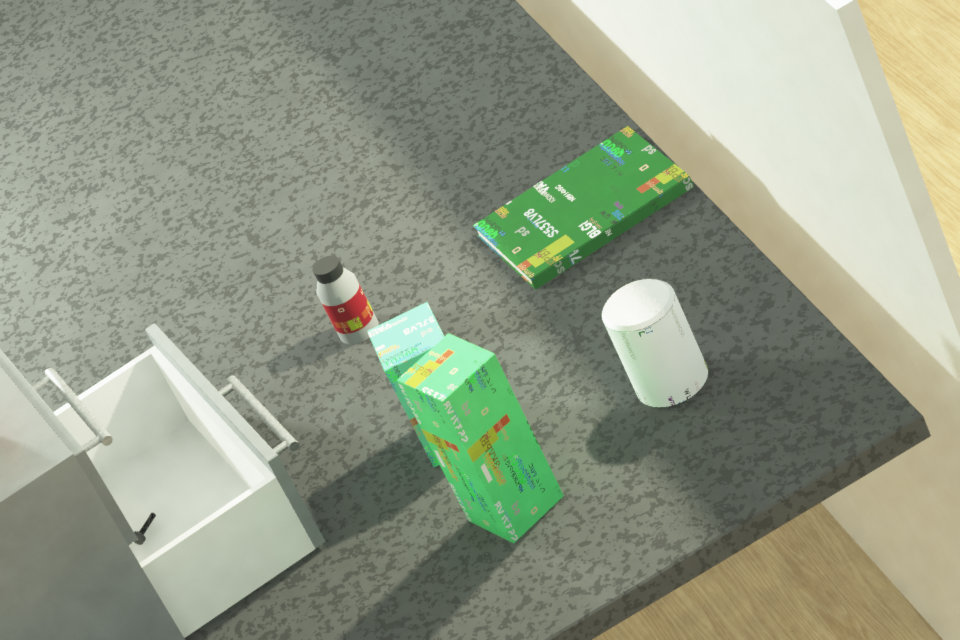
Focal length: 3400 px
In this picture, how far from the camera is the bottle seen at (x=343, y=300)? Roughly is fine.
3.5 m.

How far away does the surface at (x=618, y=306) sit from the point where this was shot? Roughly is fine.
3.3 m.

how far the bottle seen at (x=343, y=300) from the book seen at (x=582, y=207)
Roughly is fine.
0.3 m.

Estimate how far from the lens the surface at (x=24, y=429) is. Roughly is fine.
3.2 m.

